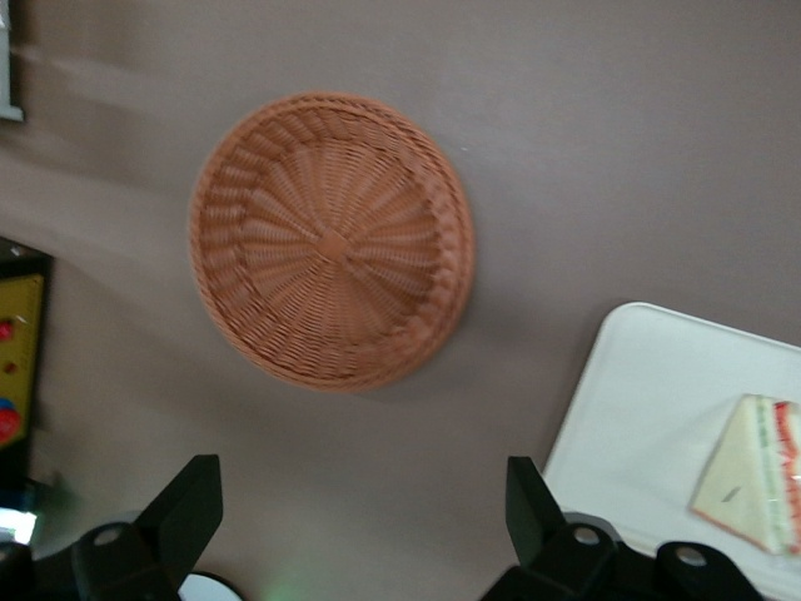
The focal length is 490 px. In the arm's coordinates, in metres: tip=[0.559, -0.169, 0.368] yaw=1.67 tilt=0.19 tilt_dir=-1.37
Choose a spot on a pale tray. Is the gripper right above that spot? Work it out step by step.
Pale tray: pixel (638, 402)
Going straight down, the gripper lands at: (449, 302)
Error right in the image ≈ 0.194 m
Error up in the image ≈ -0.111 m
Image right, in the arm's axes = (cos(yaw), sin(yaw)) = (cos(1.67), sin(1.67)) = (-0.099, 0.995)
Image up, in the arm's axes = (-sin(yaw), cos(yaw)) = (-0.995, -0.099)
Move = error right * image right + error up * image up = 0.194 * (-0.099, 0.995) + (-0.111) * (-0.995, -0.099) = (0.091, 0.204) m
New position = tip + move = (0.559, -0.169) + (0.091, 0.204) = (0.650, 0.035) m
Distance to move = sqrt(0.091^2 + 0.204^2) = 0.223 m
Lined up (within 0.02 m)? 0.223 >= 0.02, so no
